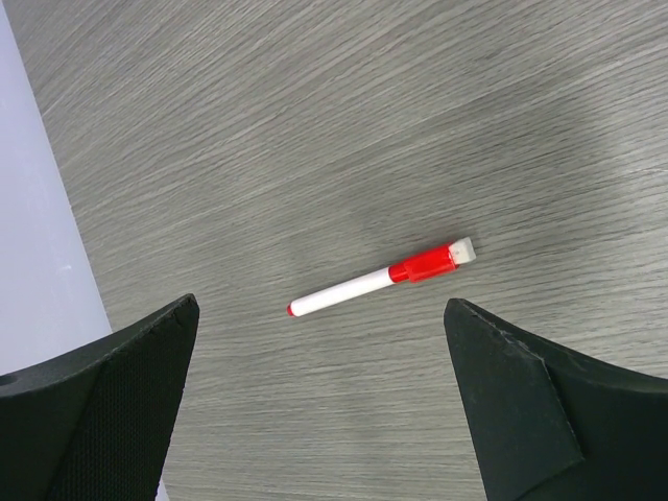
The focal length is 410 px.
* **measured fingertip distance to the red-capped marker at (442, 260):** 6.4 cm.
